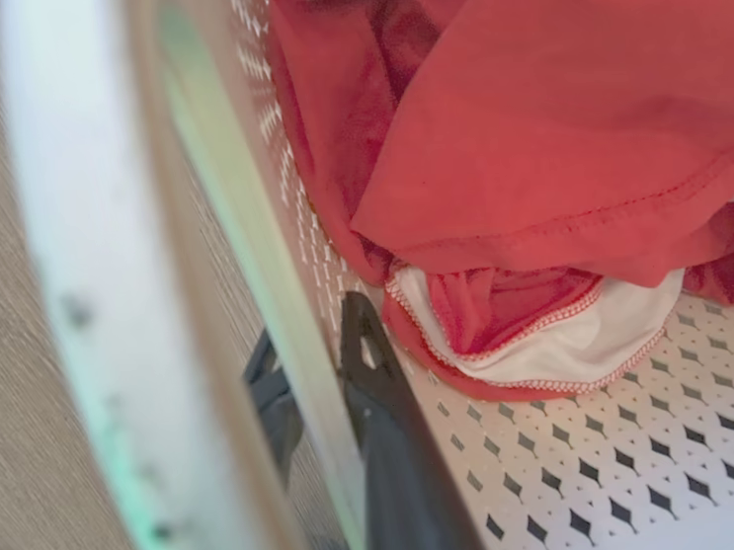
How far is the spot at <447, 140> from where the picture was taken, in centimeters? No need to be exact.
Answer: 12 cm
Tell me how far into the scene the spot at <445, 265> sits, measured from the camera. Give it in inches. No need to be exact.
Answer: 5 in
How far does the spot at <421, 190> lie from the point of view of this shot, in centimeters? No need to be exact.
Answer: 12 cm
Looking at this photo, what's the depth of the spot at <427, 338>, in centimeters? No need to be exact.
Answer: 16 cm
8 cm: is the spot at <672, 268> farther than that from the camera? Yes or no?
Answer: yes
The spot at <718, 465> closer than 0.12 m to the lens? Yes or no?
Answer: no
